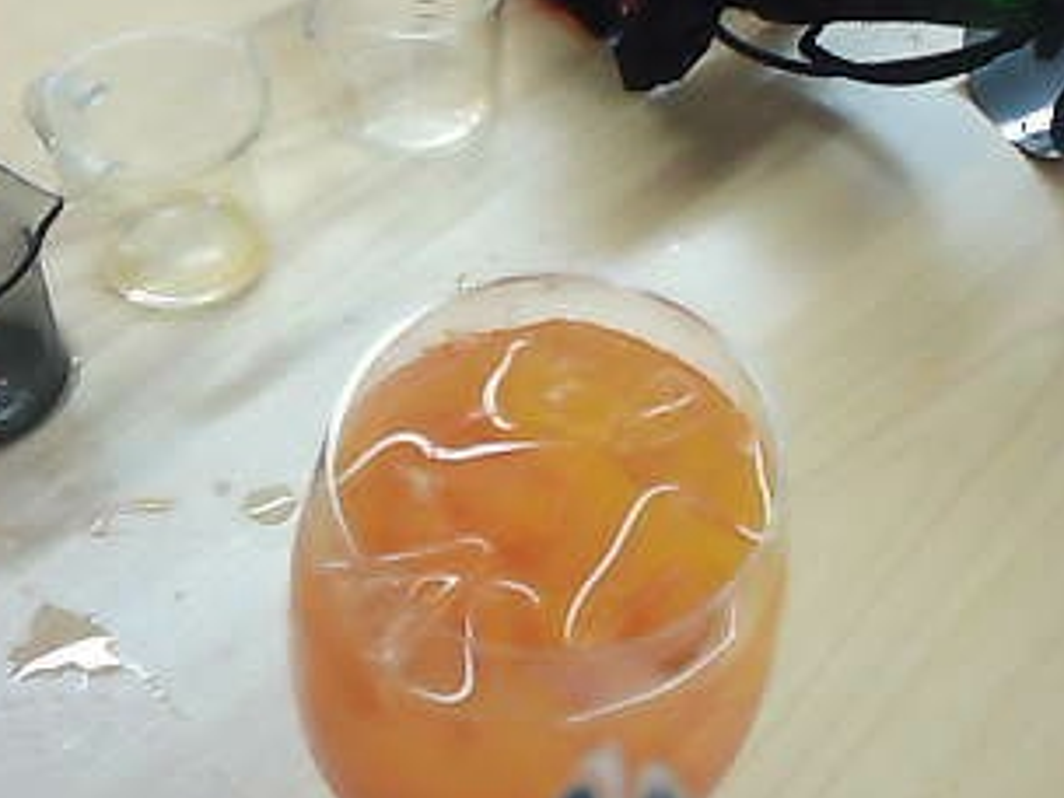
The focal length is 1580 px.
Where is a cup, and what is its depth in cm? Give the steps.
Position in the image: (148, 120)
Opposite edges: (148, 33), (148, 306)
Size in the image = 306 - 33 = 273 px
Real size ≈ 8.1 cm
Distance = focal length * real size / size in the image = 1580 * 8.1 / 273 = 46.9 cm
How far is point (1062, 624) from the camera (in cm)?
44.4
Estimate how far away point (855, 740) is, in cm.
41.3
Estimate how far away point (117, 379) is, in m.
0.454
